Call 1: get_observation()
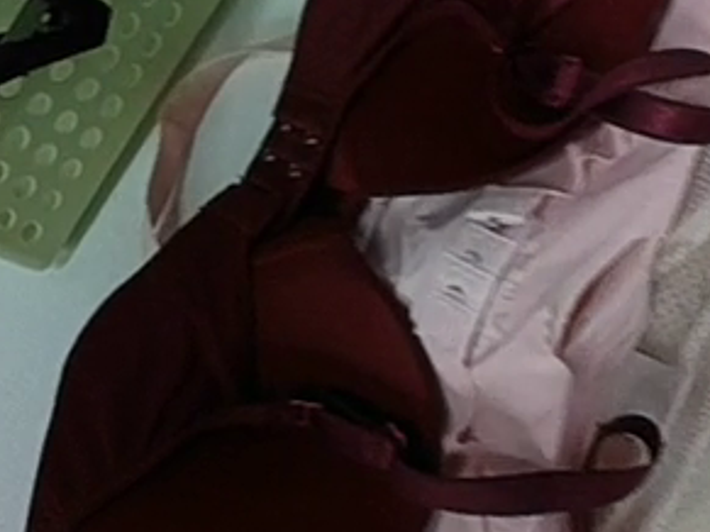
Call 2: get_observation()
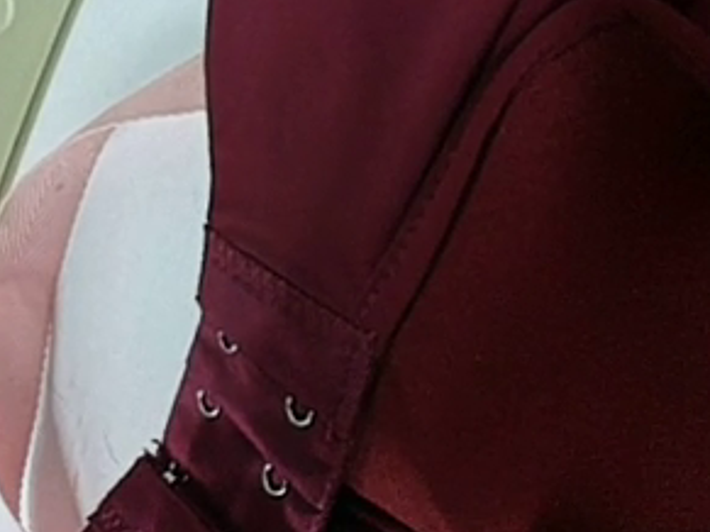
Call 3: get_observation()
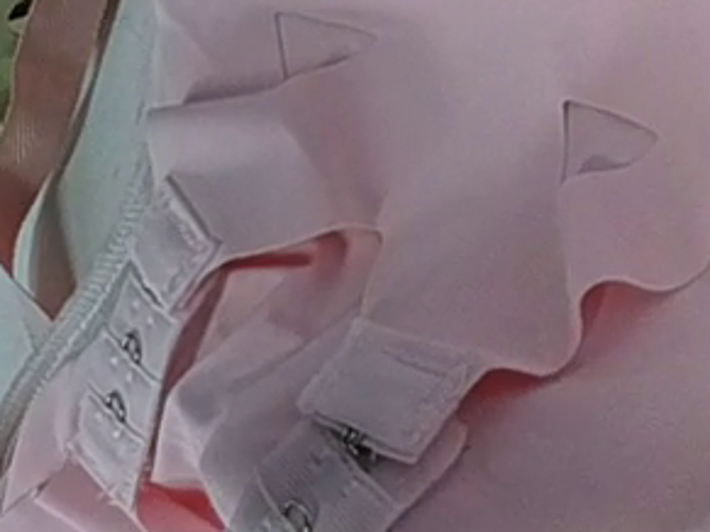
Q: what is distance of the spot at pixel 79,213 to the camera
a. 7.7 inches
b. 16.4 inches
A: a. 7.7 inches
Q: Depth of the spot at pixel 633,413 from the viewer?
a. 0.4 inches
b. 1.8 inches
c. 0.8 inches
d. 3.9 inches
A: d. 3.9 inches
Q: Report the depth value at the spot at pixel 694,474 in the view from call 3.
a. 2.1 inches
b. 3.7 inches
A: b. 3.7 inches
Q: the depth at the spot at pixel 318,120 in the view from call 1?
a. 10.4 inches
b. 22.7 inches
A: a. 10.4 inches
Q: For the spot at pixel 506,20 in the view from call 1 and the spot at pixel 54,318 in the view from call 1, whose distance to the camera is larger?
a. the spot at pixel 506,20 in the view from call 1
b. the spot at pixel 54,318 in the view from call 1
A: b. the spot at pixel 54,318 in the view from call 1
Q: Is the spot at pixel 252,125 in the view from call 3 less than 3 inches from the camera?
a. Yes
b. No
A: b. No
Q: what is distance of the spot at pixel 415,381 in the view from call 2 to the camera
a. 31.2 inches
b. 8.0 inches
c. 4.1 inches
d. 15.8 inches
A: c. 4.1 inches
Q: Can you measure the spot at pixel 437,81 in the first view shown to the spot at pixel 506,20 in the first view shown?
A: 1.2 inches.
